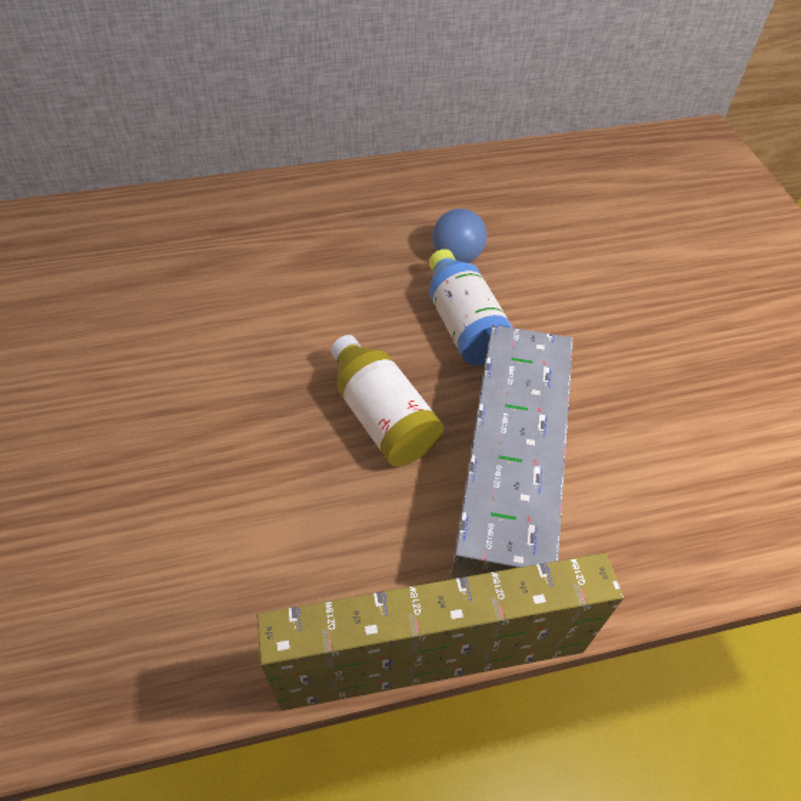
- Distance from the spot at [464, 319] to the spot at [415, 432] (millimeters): 154 mm
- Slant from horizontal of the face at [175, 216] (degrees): 0 deg
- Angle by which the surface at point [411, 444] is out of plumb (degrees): 0 deg
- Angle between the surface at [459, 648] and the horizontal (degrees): 90 deg
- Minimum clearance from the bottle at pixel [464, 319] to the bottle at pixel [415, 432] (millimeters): 72 mm
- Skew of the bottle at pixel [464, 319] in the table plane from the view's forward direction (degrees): 21 deg
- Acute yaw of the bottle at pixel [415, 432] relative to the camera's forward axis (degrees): 34 deg
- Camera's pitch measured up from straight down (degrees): 36 deg
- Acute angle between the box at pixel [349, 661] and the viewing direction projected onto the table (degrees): 77 deg
